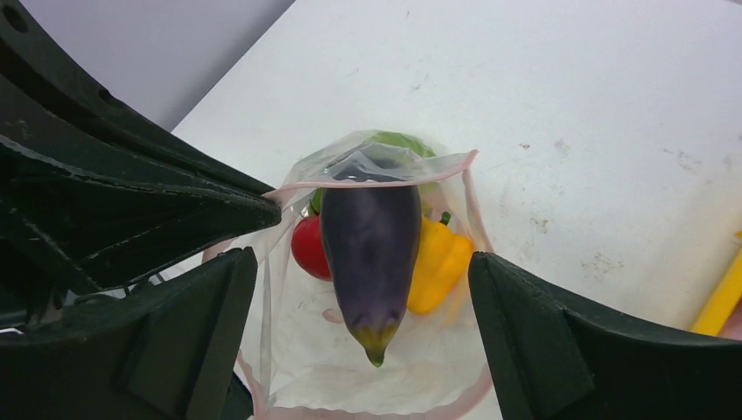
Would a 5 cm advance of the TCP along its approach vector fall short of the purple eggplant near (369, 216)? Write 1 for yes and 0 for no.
1
